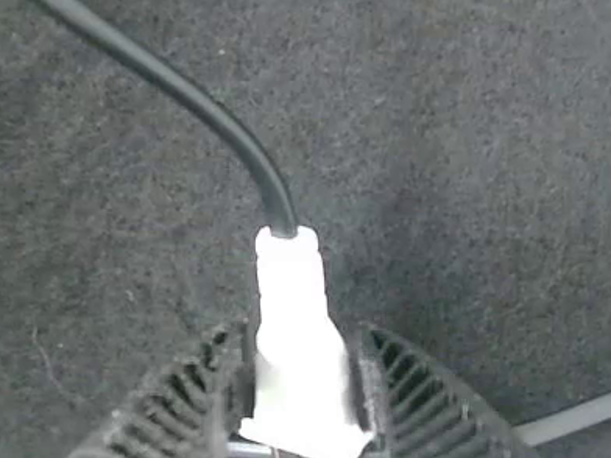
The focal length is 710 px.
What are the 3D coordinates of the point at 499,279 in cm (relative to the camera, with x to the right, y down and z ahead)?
(3.8, 1.0, 13.7)

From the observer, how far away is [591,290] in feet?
0.441

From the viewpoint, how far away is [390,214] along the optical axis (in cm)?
14.0

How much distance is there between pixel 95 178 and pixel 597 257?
0.101 meters

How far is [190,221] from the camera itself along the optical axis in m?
0.145

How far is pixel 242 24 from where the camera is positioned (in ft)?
0.471

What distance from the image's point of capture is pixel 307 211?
0.465ft

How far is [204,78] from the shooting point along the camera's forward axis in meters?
0.145

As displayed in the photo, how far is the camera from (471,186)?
0.137 meters

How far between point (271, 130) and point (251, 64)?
0.014m

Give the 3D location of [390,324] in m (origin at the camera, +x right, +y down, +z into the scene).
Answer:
(0.017, 0.019, 0.140)

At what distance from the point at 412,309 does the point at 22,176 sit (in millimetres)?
84

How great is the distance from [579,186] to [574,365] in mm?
35

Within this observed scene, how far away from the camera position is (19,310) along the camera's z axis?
0.150 meters
